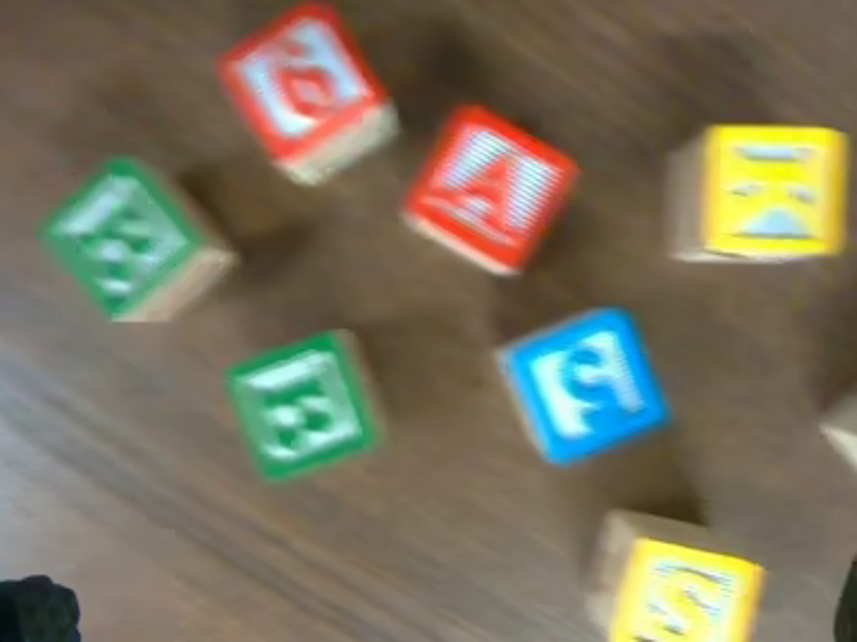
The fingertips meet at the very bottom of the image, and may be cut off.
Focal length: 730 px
Verify: TCP axis passes within 0.014m of the cube at [488, 189]. Write 1 for yes and 0 for no.
0
How deep is the cube at [488, 189] relative to the fingertips, in the gripper's pointing direction in m?
0.105m
